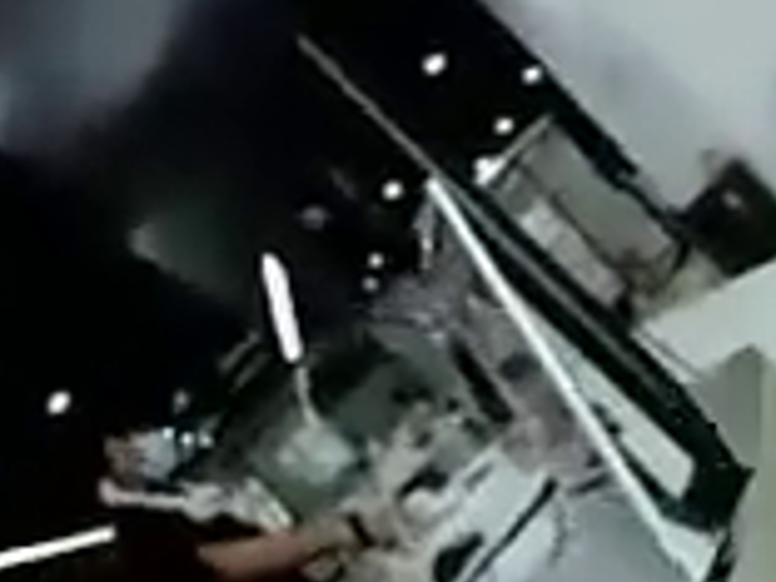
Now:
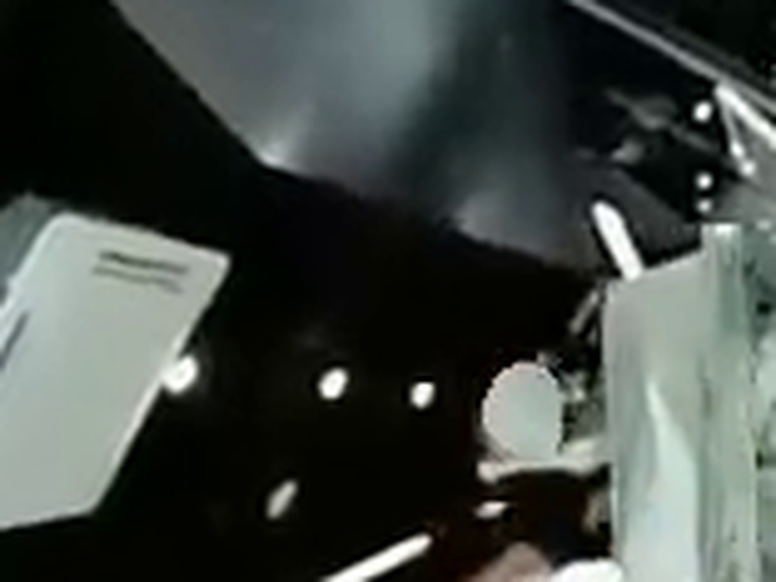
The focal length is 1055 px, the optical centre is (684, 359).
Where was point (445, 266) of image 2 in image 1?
[107, 279]
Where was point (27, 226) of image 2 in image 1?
out of view
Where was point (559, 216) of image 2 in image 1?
[228, 259]
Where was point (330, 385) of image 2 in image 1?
out of view
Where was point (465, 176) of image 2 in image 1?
[150, 194]
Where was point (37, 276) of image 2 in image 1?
out of view
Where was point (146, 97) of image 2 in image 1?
out of view
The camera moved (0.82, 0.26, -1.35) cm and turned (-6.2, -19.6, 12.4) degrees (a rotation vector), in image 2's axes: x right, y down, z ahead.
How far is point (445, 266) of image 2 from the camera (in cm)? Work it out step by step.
In image 1: (107, 279)
Lens distortion: too large to triangulate
Depth ≈ 473.5 cm
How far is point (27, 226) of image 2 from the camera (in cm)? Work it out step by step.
In image 1: out of view, so can't triangulate
Depth ≈ 205.7 cm
